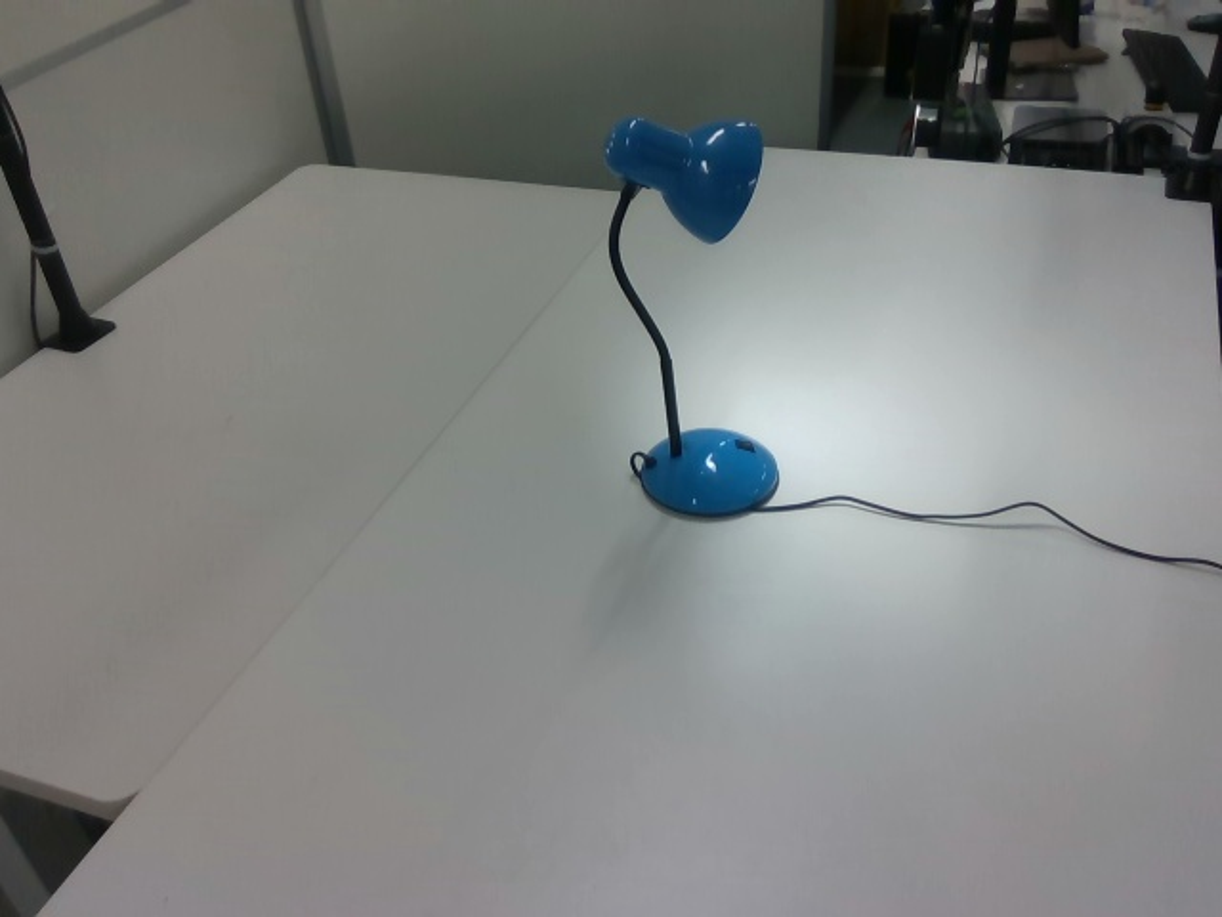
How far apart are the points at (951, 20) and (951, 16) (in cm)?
0.3
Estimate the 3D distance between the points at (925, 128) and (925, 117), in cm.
0.9
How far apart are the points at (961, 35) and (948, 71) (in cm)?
3.2
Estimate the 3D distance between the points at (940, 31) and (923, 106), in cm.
6.3
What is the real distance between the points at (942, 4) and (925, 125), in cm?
9.4
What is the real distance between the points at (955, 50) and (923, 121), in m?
0.060
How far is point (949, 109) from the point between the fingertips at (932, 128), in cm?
4.4
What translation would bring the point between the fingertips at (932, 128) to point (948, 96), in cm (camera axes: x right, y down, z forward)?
2.0, -3.6, 2.2
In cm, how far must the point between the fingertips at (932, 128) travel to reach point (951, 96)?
4.7
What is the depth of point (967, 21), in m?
0.981
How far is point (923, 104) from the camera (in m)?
0.953
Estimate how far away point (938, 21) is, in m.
0.947
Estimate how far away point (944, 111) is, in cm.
106.2
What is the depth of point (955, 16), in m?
0.944
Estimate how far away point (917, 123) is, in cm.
97.8
